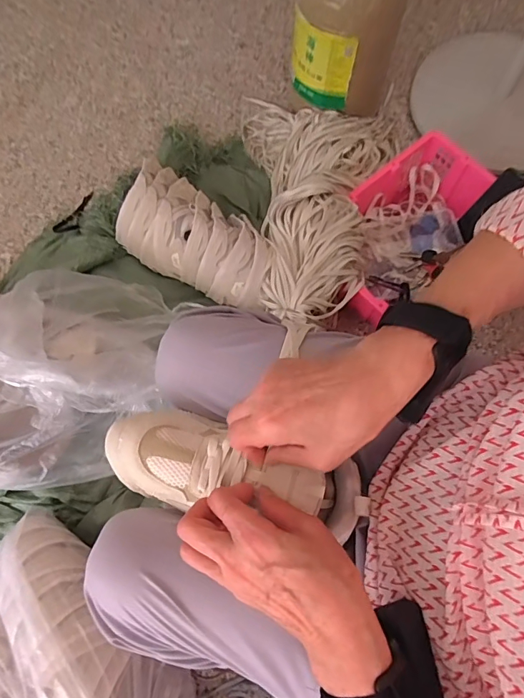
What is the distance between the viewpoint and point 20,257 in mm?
910

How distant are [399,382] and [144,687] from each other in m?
0.603

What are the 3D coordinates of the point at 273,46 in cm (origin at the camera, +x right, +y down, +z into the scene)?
(2.3, -72.6, 118.9)

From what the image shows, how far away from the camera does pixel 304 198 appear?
82.4cm

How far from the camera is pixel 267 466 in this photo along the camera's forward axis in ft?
1.156

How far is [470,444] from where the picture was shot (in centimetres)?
31.9

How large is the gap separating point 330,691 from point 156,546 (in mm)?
173

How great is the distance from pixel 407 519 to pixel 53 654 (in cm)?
49.6

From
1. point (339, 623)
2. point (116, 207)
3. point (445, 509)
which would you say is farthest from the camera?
point (116, 207)

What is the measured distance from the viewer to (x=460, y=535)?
0.284 meters

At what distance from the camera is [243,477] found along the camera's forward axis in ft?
1.149

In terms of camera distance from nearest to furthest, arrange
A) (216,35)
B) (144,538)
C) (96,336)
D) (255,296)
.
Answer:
(144,538), (96,336), (255,296), (216,35)

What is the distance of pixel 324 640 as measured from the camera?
24.6 centimetres

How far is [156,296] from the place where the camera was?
0.854 m

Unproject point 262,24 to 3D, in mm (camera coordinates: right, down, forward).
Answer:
(-4, -781, 1197)

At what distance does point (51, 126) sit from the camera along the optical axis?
1049 millimetres

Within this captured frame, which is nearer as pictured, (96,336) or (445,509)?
(445,509)

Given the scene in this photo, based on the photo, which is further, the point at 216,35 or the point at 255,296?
the point at 216,35

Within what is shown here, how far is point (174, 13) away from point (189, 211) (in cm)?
66.9

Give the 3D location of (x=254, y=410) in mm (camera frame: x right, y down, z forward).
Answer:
(-6, 50, 303)

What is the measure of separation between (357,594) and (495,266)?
0.246 metres

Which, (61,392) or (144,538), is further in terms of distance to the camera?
(61,392)

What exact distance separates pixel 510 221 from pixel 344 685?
331 mm
